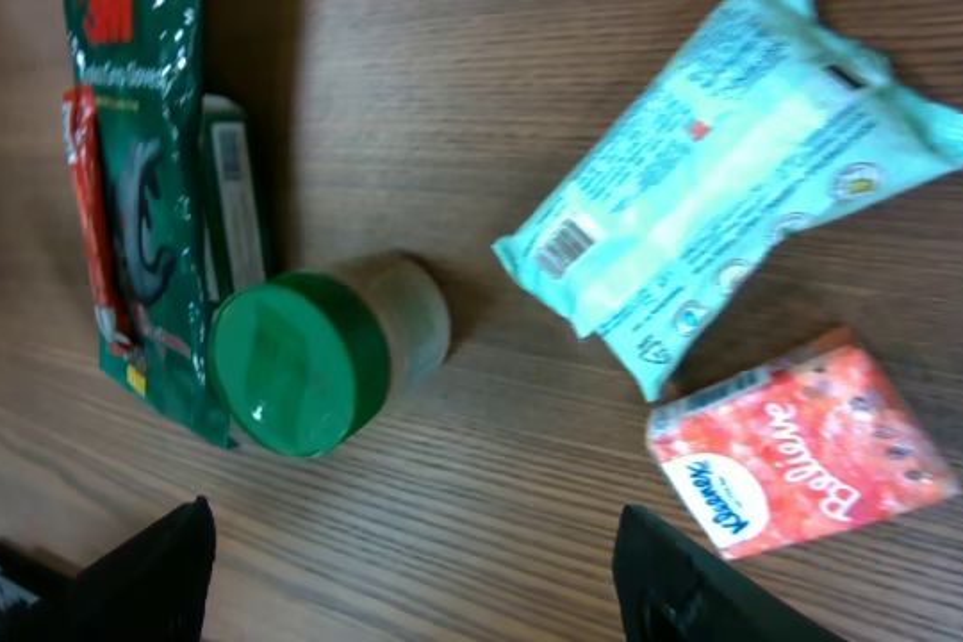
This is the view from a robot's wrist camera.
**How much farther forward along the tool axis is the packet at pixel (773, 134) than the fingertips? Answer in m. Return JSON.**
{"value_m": 0.097}

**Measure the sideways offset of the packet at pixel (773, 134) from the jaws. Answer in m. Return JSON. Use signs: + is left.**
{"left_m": -0.100}

